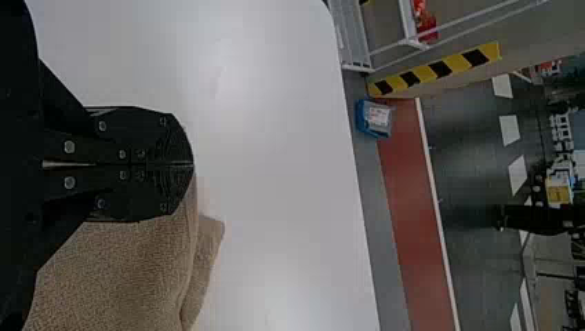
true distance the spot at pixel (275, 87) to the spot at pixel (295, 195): 14.0 cm.
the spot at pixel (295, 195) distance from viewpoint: 38.2 cm.
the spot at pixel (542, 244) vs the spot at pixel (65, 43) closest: The spot at pixel (65, 43).
